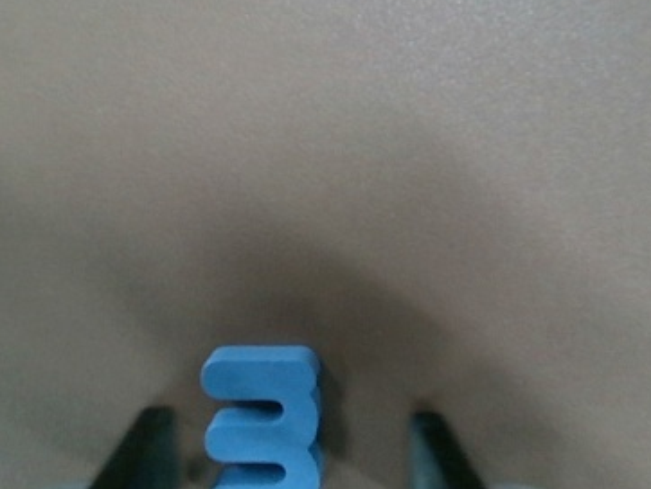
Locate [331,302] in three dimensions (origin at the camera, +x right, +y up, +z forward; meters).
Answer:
(0.001, -0.012, 0.147)

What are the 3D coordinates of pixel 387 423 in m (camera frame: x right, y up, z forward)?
(0.013, -0.038, 0.152)

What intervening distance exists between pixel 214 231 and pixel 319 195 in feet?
0.07

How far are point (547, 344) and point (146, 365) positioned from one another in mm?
85

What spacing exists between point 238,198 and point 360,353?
41 mm

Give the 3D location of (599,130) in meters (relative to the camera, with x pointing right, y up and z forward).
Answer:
(0.055, 0.023, 0.136)

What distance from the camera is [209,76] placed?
139 millimetres

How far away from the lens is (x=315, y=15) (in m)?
0.14

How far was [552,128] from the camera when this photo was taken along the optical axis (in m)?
0.14

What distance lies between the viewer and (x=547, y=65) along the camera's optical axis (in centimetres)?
13.4

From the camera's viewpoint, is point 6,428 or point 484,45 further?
point 6,428

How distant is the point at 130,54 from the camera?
139 millimetres

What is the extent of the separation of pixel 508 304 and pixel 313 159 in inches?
1.97

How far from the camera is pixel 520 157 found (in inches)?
5.44

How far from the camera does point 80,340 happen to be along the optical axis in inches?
6.00

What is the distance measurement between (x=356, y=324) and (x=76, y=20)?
0.09m

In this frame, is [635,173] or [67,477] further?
[67,477]

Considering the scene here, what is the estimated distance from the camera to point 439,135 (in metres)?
0.14

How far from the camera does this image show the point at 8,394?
15.6 cm

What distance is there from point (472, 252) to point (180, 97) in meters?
0.07
